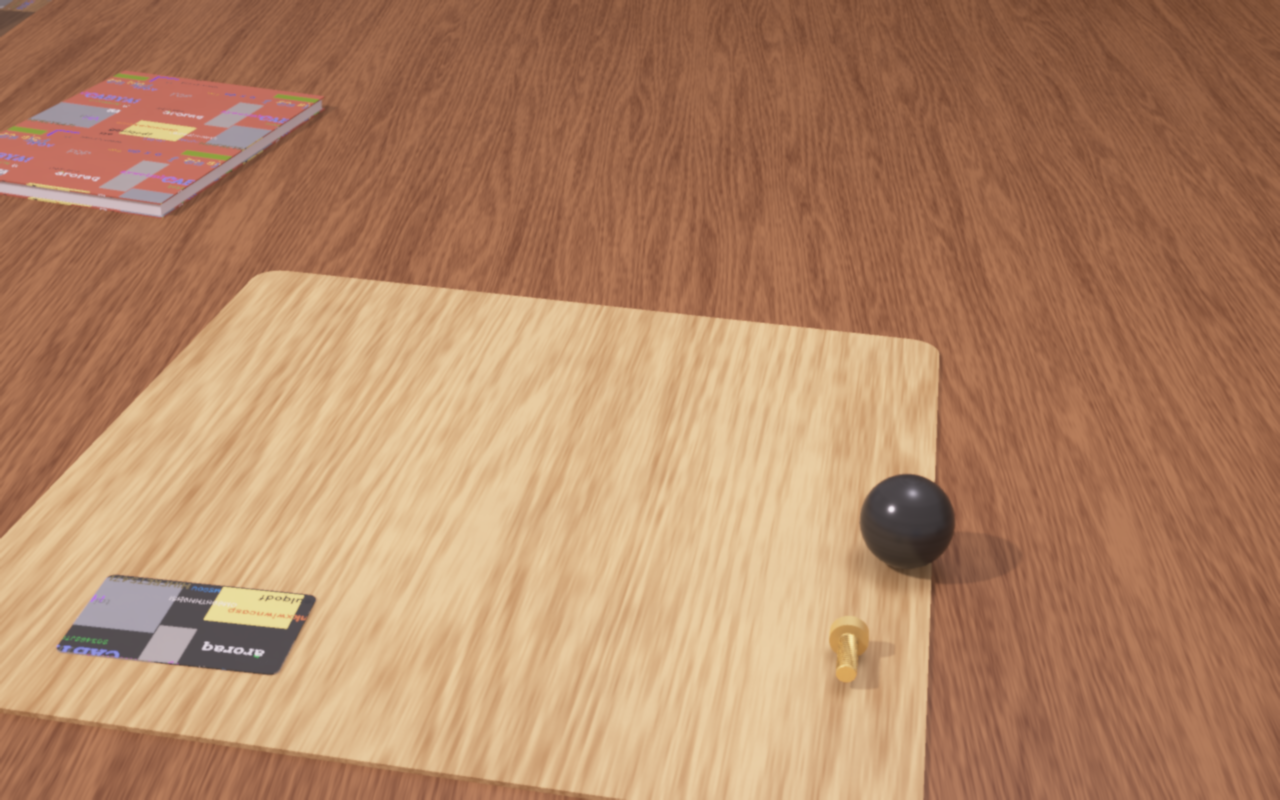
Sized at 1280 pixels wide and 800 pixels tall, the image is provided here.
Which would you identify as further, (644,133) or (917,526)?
(644,133)

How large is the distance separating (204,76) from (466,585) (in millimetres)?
738

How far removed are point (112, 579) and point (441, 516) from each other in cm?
13.9

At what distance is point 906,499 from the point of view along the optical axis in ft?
2.33

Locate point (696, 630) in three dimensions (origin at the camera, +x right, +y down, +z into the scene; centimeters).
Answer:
(2.2, 9.1, 68.3)

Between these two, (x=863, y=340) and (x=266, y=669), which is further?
(x=863, y=340)

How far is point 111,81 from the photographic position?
1262 millimetres

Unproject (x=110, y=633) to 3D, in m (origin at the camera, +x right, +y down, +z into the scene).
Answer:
(-0.202, 0.089, 0.662)

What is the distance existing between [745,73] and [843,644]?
810 millimetres

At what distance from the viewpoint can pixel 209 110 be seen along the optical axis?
1.21 m

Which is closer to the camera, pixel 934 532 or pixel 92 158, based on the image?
pixel 934 532

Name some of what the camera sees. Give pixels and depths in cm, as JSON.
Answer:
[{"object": "card", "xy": [189, 624], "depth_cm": 67.0}, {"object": "bolt", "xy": [848, 645], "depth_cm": 65.9}]

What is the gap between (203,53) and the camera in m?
1.37

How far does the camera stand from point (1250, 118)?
134.0 centimetres

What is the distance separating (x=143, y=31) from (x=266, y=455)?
0.74 m

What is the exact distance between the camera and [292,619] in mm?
676

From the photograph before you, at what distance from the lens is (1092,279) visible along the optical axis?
1.03 m

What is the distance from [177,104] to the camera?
1221 mm
